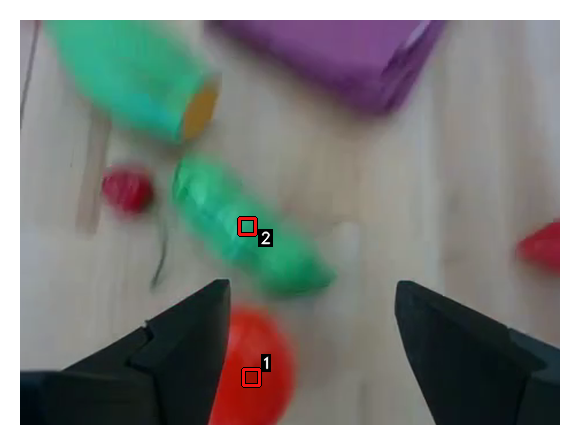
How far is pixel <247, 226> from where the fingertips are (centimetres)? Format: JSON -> {"result_cm": 6.4}
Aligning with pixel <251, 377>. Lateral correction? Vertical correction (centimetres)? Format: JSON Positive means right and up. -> {"right_cm": -2.1, "up_cm": -4.4}
